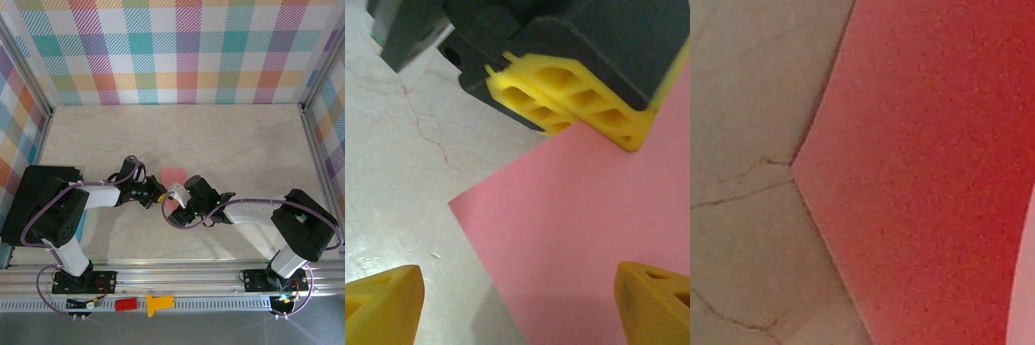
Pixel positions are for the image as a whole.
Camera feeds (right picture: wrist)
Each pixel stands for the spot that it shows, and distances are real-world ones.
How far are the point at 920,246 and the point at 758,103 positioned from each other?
0.082ft

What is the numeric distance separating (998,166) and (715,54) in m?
0.031

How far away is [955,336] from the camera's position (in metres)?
0.090

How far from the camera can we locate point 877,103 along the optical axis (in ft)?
0.259

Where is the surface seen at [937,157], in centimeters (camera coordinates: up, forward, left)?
(0.2, 7.8, -0.9)

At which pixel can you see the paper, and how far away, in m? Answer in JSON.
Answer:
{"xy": [989, 79], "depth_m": 0.073}

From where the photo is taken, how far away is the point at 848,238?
0.291ft

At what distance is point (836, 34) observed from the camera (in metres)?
0.079

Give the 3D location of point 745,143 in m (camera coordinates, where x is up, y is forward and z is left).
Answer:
(0.003, 0.079, 0.012)

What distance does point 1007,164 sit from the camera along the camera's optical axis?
0.246ft

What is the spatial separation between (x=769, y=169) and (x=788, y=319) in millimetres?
26

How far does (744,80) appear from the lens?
7.5 cm

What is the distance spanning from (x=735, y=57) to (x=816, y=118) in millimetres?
14

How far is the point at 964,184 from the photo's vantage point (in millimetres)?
78

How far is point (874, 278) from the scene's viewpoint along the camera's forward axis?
0.091 metres
